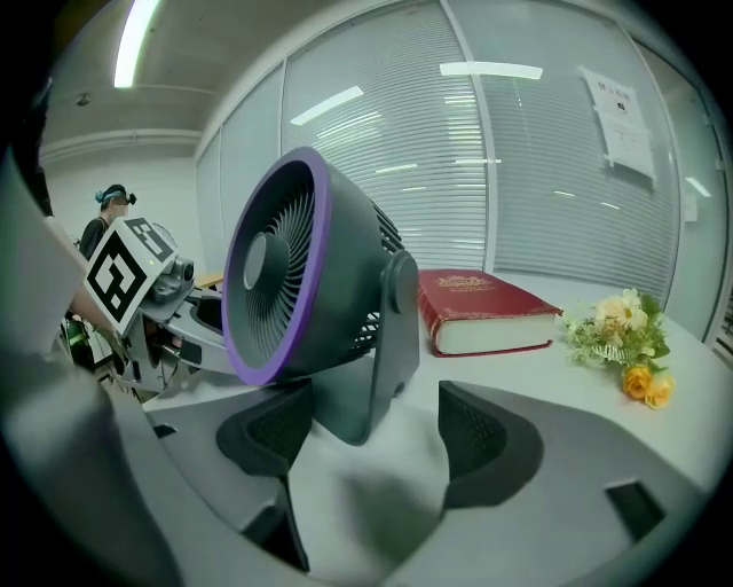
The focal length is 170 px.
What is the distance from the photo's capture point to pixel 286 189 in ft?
0.36

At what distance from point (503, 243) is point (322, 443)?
0.77 m

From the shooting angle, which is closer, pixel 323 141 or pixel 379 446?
pixel 379 446

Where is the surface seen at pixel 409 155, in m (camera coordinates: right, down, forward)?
(0.163, -0.588, 0.581)

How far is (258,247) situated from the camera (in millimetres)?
108

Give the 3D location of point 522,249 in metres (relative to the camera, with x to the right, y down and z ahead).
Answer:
(0.579, -0.186, 0.514)

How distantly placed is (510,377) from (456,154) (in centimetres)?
75.5

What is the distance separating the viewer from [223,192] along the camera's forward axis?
1239mm

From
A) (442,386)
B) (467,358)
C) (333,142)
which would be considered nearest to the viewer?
(442,386)

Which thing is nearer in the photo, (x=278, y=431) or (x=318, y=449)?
(x=278, y=431)

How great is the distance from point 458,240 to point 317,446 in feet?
2.40

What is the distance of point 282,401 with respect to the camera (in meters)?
0.06

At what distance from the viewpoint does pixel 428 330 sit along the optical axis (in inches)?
8.27

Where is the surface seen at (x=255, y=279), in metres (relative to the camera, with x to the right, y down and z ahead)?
(-0.070, -0.012, 0.095)

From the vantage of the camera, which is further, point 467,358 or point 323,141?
point 323,141

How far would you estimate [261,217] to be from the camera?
130mm

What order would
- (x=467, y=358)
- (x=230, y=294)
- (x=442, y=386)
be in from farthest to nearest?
(x=467, y=358) → (x=230, y=294) → (x=442, y=386)

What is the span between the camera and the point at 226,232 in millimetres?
1382

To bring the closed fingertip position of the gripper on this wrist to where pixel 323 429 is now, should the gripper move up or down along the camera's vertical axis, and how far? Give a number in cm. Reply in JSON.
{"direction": "down", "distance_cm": 4.9}

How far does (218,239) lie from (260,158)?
1026 millimetres

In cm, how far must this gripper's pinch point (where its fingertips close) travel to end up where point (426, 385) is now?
8.2

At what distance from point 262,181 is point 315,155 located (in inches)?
2.95

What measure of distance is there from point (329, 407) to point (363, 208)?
0.495 feet

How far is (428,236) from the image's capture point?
667 millimetres

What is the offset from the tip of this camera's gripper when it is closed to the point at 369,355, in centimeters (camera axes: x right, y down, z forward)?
(0.7, 1.6, 9.5)

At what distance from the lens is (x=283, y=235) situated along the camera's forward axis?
0.398 ft

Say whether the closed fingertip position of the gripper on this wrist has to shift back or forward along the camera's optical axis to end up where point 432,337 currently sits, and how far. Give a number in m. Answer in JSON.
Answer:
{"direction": "forward", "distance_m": 0.082}
